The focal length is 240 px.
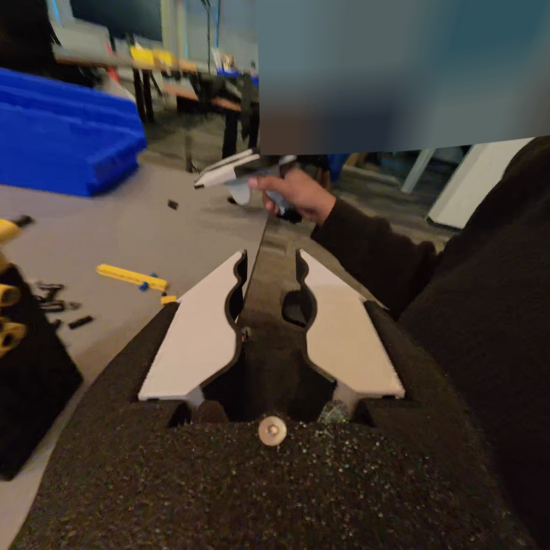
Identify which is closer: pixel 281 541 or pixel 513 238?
pixel 281 541

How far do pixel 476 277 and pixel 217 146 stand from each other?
12.344 feet

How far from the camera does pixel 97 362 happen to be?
0.179m

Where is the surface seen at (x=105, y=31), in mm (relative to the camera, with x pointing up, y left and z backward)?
(4547, 3190, -4537)

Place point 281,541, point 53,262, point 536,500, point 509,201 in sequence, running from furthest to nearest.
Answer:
1. point 53,262
2. point 509,201
3. point 536,500
4. point 281,541

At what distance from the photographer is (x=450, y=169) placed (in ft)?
15.140

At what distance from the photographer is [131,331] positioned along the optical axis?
0.666 feet

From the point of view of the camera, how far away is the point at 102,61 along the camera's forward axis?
7.078 ft

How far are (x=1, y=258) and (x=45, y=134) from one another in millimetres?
288

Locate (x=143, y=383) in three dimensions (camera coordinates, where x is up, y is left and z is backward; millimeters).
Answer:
(-29, 36, -65)

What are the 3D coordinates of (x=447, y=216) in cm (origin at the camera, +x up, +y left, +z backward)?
(61.5, -181.9, -256.6)

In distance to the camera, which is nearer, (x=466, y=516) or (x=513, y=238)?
(x=466, y=516)

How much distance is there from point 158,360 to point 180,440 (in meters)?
0.027

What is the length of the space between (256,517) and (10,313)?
13.4 cm

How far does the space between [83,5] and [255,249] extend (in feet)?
21.404

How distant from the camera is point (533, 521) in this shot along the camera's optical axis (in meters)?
0.115

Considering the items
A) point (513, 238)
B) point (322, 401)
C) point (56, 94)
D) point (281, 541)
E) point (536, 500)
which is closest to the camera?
point (281, 541)

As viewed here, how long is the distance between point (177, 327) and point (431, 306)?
22.1 centimetres

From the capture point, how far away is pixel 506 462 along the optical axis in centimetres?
13.0

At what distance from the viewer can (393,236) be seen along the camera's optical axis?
1.081 ft

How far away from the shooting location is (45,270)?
232 millimetres

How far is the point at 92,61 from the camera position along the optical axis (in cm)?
205.4

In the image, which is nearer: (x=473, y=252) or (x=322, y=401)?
(x=322, y=401)
